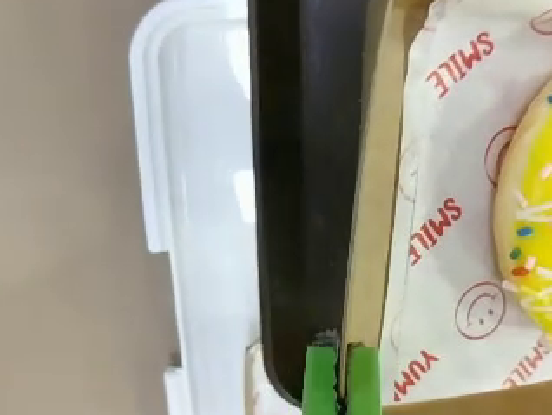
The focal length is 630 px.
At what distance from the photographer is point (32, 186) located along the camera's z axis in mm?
468

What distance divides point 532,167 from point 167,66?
0.33 m

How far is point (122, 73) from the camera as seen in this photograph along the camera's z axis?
44.3cm

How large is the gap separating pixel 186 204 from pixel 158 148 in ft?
0.16

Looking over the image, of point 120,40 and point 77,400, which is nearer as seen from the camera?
point 120,40

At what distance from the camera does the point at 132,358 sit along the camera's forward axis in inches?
19.75

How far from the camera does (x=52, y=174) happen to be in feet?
1.52

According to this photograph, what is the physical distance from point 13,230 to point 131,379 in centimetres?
15.7

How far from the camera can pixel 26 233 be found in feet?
1.57

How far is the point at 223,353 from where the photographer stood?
48.8 centimetres

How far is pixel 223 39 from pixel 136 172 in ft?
0.39

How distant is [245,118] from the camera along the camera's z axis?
0.44 m

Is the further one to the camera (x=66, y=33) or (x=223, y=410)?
(x=223, y=410)

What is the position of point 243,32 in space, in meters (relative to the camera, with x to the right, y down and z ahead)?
(-0.023, -0.120, 0.422)

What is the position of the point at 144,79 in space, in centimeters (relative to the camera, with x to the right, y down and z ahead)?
(-8.9, -8.7, 41.9)

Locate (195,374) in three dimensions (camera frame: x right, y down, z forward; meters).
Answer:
(-0.065, 0.132, 0.488)

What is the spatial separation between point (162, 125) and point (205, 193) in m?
0.06

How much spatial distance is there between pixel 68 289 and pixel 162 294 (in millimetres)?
78

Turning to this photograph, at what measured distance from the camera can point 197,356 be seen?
19.14 inches

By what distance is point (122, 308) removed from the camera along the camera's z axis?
49.1cm
